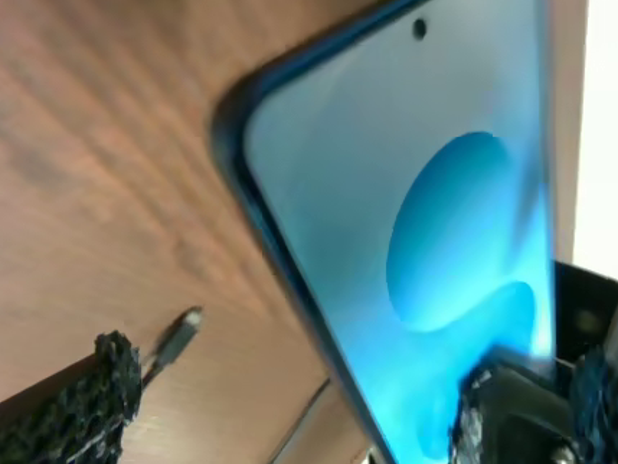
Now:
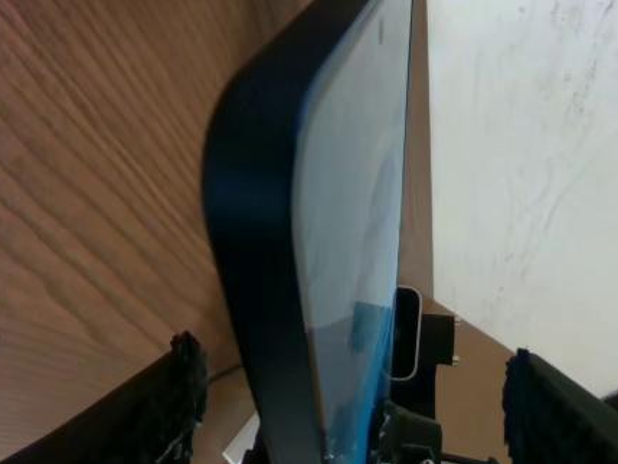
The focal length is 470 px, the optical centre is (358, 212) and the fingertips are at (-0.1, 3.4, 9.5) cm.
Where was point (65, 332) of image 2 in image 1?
[251, 308]
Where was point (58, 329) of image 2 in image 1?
[245, 304]
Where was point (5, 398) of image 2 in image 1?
[202, 365]
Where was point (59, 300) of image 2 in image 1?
[248, 278]
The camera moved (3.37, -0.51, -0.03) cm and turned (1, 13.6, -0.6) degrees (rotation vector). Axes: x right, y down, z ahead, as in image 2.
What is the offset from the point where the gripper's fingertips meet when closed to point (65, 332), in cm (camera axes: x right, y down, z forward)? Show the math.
Same point in image 1: (251, 308)
Lens distortion: small
Without the rotation = (251, 308) rotated by (-1, -13.6, 0.6) degrees = (123, 324)
Disparity in x = 123 - 65 = 58 px
Pixels from centre = 123 - 358 = -235 px
Depth = (focal length × move right - pixels from centre × move ahead) / disparity = (470 × 3.37 - (-235) × (-0.03)) / 58 = (1583.9 - 7.05) / 58 = 1576.85 / 58 = 27.2 cm
Right of the camera ≈ -17.2 cm
Down from the camera ≈ 7.0 cm
Offset = (right, down, depth) - fingertips = (-17.2, 7.0, 27.2) - (-0.1, 3.4, 9.5) = (-17.1, 3.6, 17.7) cm
Would the fingertips close on that exact spot? no
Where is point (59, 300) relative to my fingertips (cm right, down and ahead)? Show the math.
Same point in image 1: (248, 278)
Lens distortion: small
Without the rotation = (248, 278) rotated by (-1, -13.6, 0.6) degrees = (120, 291)
Disparity in x = 120 - 59 = 61 px
Pixels from centre = 120 - 358 = -238 px
Depth = (focal length × move right - pixels from centre × move ahead) / disparity = (470 × 3.37 - (-238) × (-0.03)) / 61 = (1583.9 - 7.14) / 61 = 1576.76 / 61 = 25.8 cm
Right of the camera ≈ -16.6 cm
Down from the camera ≈ 4.9 cm
Offset = (right, down, depth) - fingertips = (-16.6, 4.9, 25.8) - (-0.1, 3.4, 9.5) = (-16.5, 1.5, 16.3) cm
Would the fingertips close on that exact spot? no
